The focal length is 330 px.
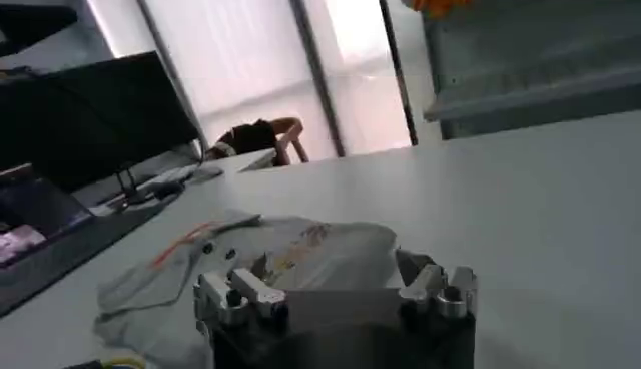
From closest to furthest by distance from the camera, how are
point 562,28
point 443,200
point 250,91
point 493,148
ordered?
point 443,200 → point 493,148 → point 562,28 → point 250,91

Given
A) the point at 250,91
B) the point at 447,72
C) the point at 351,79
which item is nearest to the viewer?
the point at 447,72

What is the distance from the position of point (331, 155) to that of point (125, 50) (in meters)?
1.93

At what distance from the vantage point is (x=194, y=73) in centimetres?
238.9

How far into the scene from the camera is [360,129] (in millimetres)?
1932

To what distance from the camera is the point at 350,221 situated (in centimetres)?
42.7

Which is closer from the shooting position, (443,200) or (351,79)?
(443,200)

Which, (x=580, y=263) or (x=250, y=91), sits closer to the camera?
(x=580, y=263)

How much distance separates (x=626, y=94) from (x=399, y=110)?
90.9 centimetres

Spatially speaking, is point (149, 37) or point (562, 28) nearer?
point (562, 28)

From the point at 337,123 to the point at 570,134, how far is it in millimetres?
1598

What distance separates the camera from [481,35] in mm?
1247

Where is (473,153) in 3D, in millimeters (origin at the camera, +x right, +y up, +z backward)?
(224, 56, -498)

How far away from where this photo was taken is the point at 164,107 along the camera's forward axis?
3.699ft

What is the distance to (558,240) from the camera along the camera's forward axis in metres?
0.27

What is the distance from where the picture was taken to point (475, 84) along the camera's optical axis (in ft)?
3.98

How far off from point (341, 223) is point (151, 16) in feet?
8.67

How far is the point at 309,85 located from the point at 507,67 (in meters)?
1.08

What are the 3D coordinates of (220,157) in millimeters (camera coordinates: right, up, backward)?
(-599, 191, -1921)

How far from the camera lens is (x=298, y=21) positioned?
5.935 feet

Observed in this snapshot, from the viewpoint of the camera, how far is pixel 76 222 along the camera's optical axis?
84.6 centimetres

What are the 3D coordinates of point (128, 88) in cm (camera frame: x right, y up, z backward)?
(-62.4, 32.5, -104.9)

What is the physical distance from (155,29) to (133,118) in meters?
1.73
